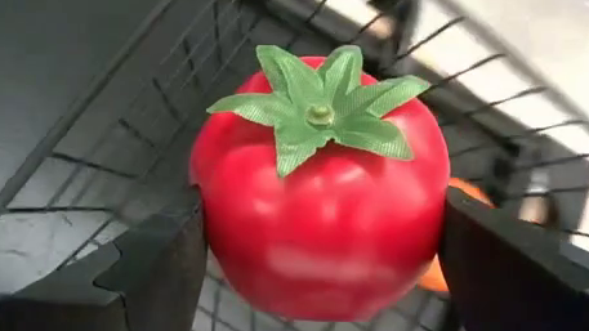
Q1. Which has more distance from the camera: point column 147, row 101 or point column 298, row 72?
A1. Looks like point column 147, row 101.

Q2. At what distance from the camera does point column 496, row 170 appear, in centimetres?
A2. Roughly 34.7 centimeters from the viewpoint.

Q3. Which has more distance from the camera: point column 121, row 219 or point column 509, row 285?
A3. Point column 121, row 219 sits farther back.

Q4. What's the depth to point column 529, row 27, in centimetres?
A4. It's about 39.4 centimeters away.

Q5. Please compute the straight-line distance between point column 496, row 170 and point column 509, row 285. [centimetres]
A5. Close to 30.1 centimeters.

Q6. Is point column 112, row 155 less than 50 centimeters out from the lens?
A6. Yes.

